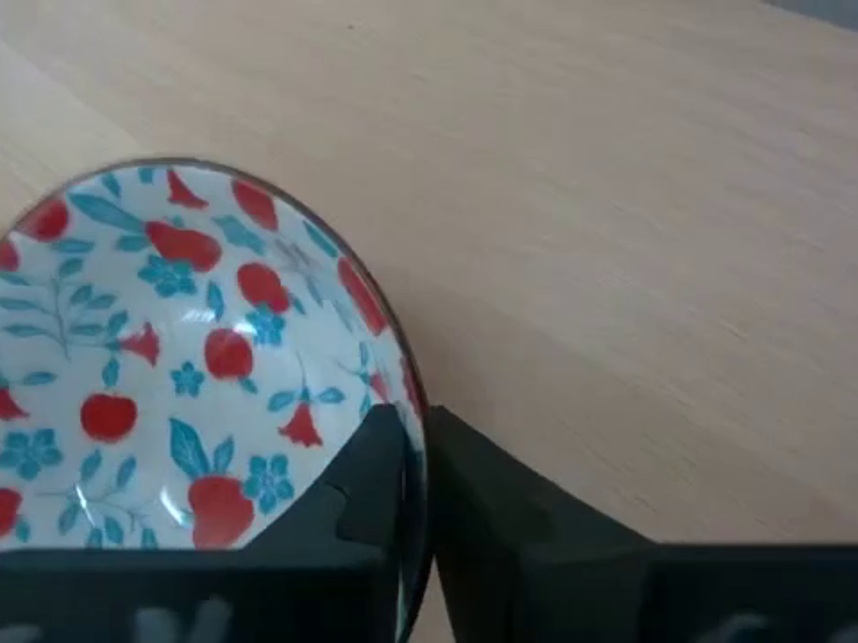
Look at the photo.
Q: Compute the depth of the top floral bowl @ (176, 356) in camera coordinates. Give it in cm. No need to be exact. Tell me briefly.
A: Looking through the camera, the top floral bowl @ (176, 356) is about 14 cm away.
